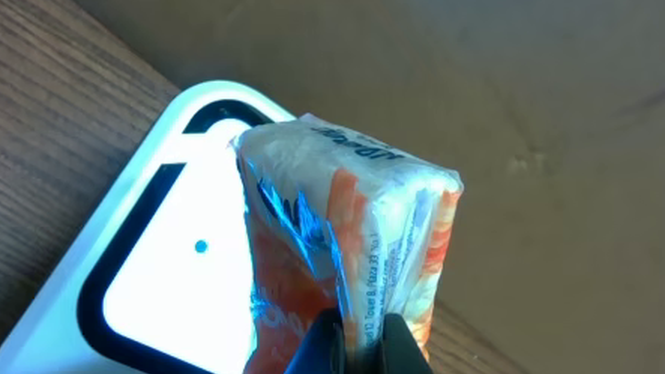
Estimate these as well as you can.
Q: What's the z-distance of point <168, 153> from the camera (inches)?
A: 5.7
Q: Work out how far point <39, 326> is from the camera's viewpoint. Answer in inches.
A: 5.0
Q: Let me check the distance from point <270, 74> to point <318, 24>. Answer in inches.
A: 1.6
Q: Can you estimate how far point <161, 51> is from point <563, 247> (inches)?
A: 9.5
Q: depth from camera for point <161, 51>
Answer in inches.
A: 9.9
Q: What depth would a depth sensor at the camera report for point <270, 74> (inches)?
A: 9.6
